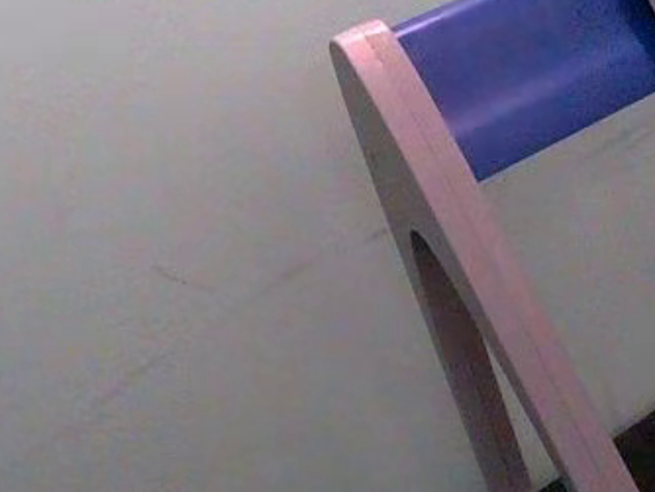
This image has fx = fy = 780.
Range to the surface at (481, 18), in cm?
28.1cm

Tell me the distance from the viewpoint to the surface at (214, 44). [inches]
15.4in

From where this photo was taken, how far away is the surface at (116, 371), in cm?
41.4cm

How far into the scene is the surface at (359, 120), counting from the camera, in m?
0.306m

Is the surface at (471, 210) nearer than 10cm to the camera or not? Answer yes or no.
no

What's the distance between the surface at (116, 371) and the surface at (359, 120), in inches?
7.7in

